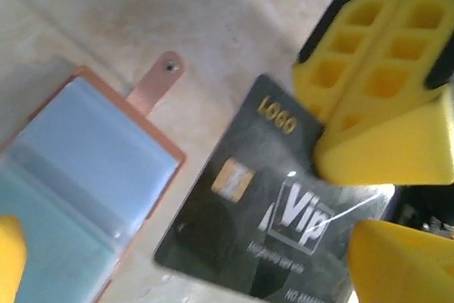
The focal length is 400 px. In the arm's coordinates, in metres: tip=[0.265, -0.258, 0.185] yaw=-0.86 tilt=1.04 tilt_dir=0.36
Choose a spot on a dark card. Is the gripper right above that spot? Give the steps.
Dark card: at (260, 229)
Going straight down, the gripper lands at: (182, 239)
Offset right in the picture ≈ 0.025 m
Offset up in the picture ≈ 0.004 m
Picture right, in the arm's axes = (cos(yaw), sin(yaw)) = (cos(-0.86), sin(-0.86)) = (0.652, -0.758)
Picture up, in the arm's axes = (-sin(yaw), cos(yaw)) = (0.758, 0.652)
Move = offset right · picture right + offset up · picture up = 0.025 · (0.652, -0.758) + 0.004 · (0.758, 0.652) = (0.019, -0.016) m
Goal = tip + move = (0.265, -0.258) + (0.019, -0.016) = (0.284, -0.274) m
Length of the move = √(0.019² + (-0.016)²) = 0.025 m
Lined up (within 0.02 m)? 0.025 ≥ 0.02, so no
